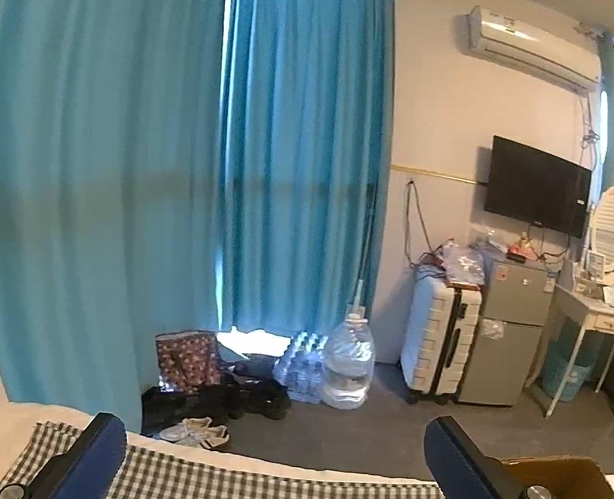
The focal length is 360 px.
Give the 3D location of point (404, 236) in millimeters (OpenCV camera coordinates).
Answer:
(542, -83, 1983)

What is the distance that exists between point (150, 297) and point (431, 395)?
1488 mm

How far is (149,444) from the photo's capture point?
0.55 m

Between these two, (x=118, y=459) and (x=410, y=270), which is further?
(x=410, y=270)

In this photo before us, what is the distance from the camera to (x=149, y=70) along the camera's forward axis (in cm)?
116.7

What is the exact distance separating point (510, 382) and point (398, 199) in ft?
3.85

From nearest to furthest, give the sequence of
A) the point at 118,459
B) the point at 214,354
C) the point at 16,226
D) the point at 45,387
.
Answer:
the point at 118,459, the point at 16,226, the point at 45,387, the point at 214,354

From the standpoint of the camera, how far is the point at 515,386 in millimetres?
1662

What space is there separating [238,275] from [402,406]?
1203mm

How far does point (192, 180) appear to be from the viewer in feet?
5.64

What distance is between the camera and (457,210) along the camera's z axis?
1916 millimetres

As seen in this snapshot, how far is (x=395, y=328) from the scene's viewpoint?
2.07 metres

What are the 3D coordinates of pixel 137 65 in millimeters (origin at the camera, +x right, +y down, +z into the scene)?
(-578, -696, 1097)

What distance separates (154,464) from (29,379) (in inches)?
20.60

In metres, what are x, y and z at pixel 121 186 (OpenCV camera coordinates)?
(-0.616, -0.236, 1.113)

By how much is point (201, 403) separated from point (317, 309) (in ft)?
3.12

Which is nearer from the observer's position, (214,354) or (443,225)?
(214,354)

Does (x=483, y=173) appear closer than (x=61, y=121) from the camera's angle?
No

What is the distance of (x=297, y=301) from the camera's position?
2.18 meters

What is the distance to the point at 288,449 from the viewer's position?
1.32 m

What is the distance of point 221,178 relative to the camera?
6.548 ft

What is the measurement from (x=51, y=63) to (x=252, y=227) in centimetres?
153.1

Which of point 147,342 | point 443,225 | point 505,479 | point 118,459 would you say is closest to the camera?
point 505,479
